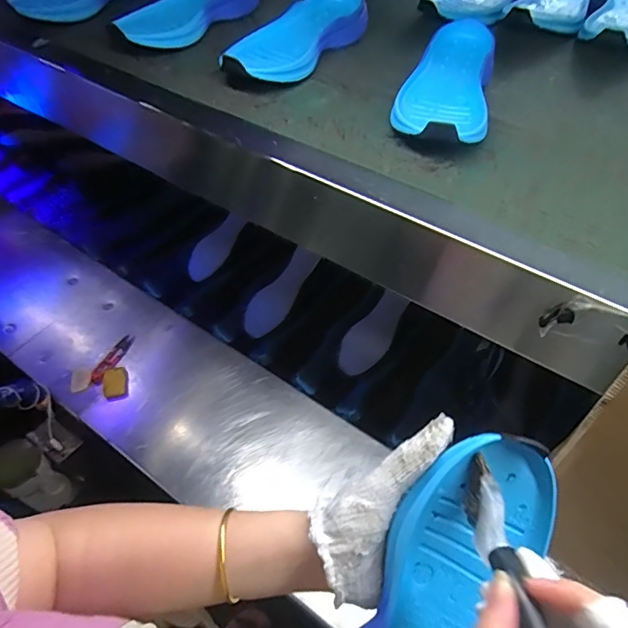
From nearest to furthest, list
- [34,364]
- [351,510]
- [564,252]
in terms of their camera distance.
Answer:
1. [351,510]
2. [564,252]
3. [34,364]

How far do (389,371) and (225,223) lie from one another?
1.559ft

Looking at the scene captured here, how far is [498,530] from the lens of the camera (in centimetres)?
27.3

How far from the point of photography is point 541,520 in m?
0.309

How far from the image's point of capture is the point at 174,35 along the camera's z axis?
628mm

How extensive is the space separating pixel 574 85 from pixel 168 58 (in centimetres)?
51.3

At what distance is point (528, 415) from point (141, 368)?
2.136 ft

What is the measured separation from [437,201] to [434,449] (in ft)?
0.732

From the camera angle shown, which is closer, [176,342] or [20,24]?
[20,24]

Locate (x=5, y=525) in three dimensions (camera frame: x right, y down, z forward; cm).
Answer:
(-18.2, 12.5, 28.5)

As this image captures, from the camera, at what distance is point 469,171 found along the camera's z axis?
1.500 feet

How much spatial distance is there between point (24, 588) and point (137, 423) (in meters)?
0.482

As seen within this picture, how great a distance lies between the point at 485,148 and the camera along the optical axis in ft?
1.575

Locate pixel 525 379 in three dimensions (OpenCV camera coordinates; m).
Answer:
(0.339, 0.104, 0.772)

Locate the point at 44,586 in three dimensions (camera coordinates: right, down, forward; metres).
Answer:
(-0.171, 0.173, 0.306)

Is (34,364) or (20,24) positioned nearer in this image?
(20,24)

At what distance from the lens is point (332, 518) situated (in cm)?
31.6

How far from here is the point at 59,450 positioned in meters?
0.793

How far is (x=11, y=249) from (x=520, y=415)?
1.053 metres

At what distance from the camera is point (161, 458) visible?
727 mm

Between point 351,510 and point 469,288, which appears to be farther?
point 469,288

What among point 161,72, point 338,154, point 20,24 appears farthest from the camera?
point 20,24

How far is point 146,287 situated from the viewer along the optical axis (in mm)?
1015
